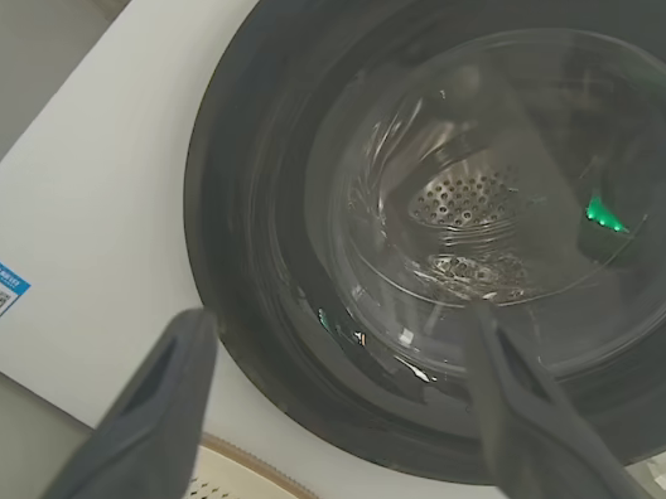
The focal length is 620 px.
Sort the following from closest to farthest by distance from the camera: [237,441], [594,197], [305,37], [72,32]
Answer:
[305,37], [594,197], [237,441], [72,32]

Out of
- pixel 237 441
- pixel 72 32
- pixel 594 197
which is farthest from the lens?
pixel 72 32

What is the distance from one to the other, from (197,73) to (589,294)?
349 mm

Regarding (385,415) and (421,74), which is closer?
(421,74)

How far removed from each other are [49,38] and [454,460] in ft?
2.676

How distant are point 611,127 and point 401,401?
26.7 centimetres

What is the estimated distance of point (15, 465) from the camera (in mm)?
550

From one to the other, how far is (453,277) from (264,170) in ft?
0.658

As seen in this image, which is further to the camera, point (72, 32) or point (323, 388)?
point (72, 32)

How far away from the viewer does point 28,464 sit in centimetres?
55.9

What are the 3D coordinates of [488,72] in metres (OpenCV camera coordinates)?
(0.103, -0.118, 0.408)

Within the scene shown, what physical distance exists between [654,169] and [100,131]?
0.386 m

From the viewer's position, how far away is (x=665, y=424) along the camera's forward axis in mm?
500

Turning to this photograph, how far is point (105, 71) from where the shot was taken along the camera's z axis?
395 mm

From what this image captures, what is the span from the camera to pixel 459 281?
1.732 feet

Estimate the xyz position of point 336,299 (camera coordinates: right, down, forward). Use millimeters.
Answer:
(2, 38, 492)

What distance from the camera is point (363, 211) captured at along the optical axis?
48.0 centimetres

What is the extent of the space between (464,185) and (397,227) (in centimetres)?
6.3

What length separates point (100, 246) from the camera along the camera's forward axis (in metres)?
0.470

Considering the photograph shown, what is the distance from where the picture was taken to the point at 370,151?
17.45 inches

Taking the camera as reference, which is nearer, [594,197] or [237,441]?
[594,197]

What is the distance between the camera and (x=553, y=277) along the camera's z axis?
514 millimetres

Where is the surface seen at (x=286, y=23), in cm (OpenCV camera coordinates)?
(-2.6, -12.6, 34.1)
